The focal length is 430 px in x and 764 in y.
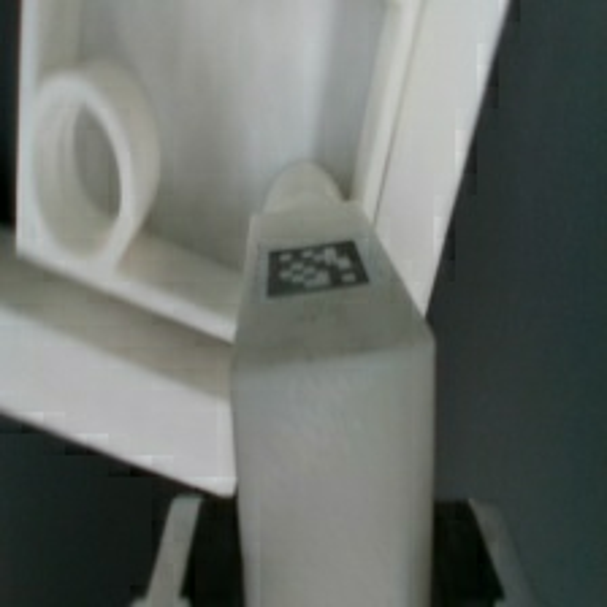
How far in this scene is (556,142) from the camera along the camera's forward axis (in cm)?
15.3

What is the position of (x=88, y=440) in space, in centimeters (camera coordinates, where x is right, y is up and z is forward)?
(-7.4, -2.7, 14.5)

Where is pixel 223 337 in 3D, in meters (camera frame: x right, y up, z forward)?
(-0.027, -0.007, 0.139)

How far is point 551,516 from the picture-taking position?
187 millimetres

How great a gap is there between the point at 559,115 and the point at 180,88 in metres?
0.132

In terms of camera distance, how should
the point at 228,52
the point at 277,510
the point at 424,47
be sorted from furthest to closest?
1. the point at 228,52
2. the point at 424,47
3. the point at 277,510

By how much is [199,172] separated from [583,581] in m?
0.196

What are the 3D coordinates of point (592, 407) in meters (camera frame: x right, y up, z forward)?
(0.117, -0.025, 0.176)

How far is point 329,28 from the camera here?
0.141 meters

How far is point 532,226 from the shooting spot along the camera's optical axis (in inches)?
6.27

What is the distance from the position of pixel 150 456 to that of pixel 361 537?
3.94 inches

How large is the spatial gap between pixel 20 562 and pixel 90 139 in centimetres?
11.6

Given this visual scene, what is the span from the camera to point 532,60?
0.147 metres

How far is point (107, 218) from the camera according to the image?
0.482 feet

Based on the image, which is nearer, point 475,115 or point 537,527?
point 475,115

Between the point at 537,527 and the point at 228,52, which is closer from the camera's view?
the point at 228,52

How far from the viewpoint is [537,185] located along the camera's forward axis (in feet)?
0.512

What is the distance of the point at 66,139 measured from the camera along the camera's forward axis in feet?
0.454

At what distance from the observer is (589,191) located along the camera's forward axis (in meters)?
0.157

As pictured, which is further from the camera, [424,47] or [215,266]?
[215,266]

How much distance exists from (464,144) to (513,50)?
4.0 centimetres

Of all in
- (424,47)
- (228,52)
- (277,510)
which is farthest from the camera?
(228,52)

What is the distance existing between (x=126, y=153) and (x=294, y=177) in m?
0.053
